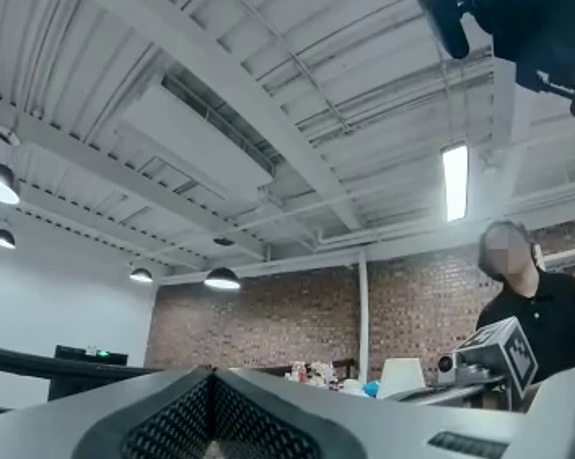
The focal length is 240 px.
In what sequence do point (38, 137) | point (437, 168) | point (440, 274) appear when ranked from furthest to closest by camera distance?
point (440, 274) → point (437, 168) → point (38, 137)

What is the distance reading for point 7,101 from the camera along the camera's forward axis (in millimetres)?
1305

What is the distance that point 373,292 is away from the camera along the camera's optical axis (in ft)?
12.069

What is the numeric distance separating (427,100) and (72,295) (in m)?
6.616

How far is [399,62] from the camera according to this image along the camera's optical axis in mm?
1712

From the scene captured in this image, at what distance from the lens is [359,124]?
2278 mm

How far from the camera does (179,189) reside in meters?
3.107

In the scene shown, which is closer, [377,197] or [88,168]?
[88,168]

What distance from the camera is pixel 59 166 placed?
7.737ft

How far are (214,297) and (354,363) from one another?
3.241 meters

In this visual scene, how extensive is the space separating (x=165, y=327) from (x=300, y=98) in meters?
6.113

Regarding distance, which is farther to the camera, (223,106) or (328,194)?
(328,194)

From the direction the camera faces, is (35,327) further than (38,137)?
Yes

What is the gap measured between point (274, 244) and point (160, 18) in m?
4.284

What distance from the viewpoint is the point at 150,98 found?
146.9 cm

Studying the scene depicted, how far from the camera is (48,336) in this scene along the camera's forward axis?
10.625 feet

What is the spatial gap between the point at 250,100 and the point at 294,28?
586 mm

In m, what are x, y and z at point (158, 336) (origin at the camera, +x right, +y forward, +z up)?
(-3.300, 5.612, -2.904)

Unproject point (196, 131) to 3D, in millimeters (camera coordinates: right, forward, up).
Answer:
(-703, 1825, 813)

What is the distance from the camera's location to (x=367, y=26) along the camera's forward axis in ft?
4.797

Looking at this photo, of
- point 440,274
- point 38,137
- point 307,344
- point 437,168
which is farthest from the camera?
point 307,344

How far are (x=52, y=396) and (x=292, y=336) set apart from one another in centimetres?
508.8

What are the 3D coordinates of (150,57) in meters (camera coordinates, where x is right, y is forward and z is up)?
(-0.945, 1.451, 1.332)
